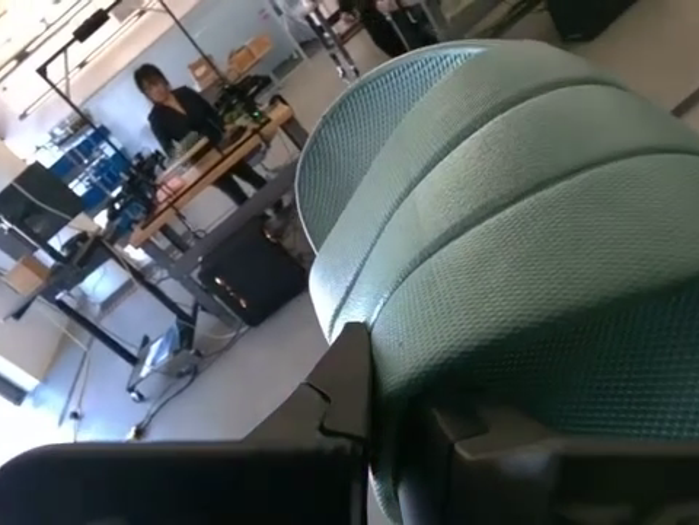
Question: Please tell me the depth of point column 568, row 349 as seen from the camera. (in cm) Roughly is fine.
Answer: 9 cm.

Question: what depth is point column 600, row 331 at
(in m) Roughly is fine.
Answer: 0.09 m.

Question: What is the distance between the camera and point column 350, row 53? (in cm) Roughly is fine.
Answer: 550 cm.

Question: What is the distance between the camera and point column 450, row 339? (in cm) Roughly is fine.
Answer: 8 cm.

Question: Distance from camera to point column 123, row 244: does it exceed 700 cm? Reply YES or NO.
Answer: NO.

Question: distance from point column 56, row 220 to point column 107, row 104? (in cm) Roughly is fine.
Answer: 171 cm.

